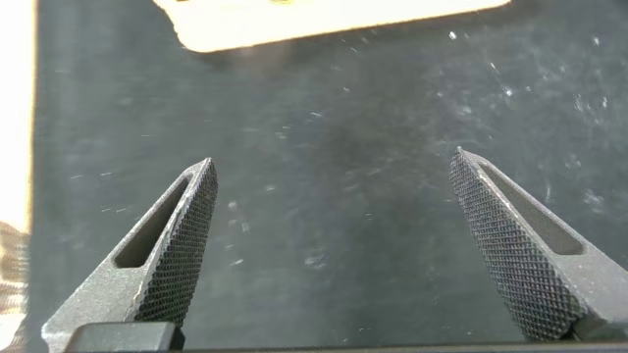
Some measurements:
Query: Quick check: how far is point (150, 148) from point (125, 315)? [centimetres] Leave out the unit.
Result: 29.7
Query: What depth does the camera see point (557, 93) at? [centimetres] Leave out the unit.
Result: 33.5
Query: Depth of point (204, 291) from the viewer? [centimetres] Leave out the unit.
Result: 29.0
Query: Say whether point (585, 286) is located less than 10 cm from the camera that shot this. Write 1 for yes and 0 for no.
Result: 1
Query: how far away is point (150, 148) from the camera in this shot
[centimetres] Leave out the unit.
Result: 32.7
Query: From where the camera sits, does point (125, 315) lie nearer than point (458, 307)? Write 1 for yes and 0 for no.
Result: 1
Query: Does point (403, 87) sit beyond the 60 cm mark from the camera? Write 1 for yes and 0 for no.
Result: 0
